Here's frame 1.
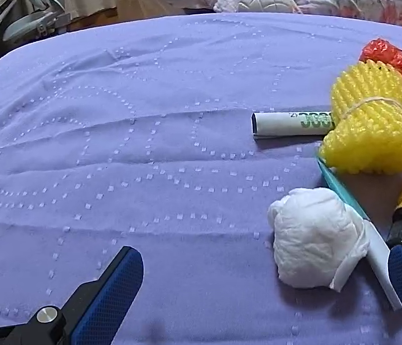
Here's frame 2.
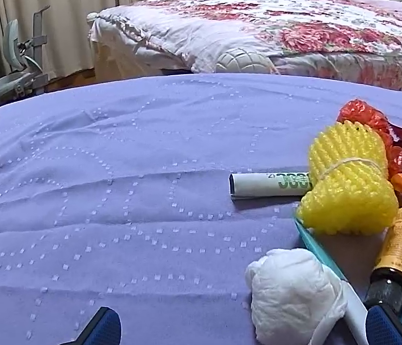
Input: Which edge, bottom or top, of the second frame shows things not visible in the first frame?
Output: Top.
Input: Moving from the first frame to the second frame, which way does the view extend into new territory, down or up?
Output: Up.
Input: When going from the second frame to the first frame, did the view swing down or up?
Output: Down.
